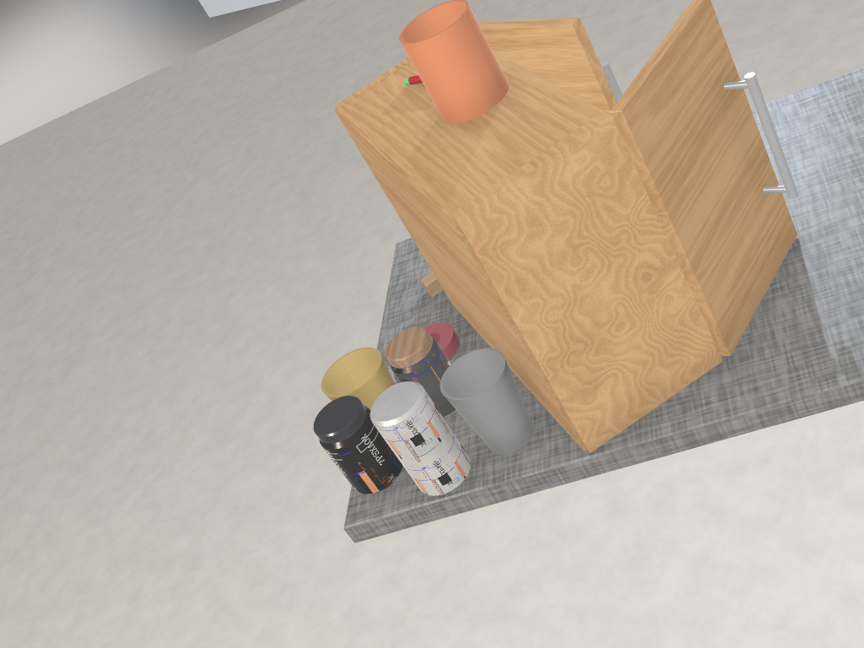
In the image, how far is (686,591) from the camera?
6.705 feet

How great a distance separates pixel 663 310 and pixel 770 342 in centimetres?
13.2

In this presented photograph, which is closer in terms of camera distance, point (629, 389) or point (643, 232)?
point (643, 232)

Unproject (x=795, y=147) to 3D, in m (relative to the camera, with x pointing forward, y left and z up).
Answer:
(1.440, -0.458, 0.223)

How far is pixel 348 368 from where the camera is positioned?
1.394 meters

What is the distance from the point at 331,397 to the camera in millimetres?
1338

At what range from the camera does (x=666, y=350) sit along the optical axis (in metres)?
1.179

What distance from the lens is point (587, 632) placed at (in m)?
2.079

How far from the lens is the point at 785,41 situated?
332.0 centimetres

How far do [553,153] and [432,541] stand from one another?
60.80 inches

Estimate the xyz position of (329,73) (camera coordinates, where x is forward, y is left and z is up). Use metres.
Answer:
(4.921, 0.442, 1.078)

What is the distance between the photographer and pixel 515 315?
3.600 feet

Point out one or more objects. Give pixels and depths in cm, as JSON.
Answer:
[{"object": "can", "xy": [420, 438], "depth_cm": 120.9}, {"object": "jar", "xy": [420, 363], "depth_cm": 131.6}]

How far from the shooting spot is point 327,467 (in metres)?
2.821

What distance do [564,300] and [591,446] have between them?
0.180m

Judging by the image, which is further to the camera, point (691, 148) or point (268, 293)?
point (268, 293)

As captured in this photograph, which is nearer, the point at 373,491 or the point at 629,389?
the point at 629,389

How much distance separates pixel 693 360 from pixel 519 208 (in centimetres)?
28.3
